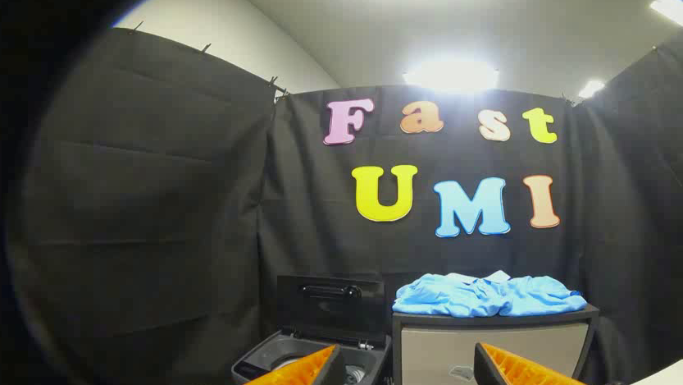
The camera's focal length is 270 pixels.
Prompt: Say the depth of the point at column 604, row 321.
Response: 60 cm.

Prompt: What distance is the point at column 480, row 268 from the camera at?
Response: 105 cm.

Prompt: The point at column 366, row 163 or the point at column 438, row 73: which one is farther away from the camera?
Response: The point at column 438, row 73.

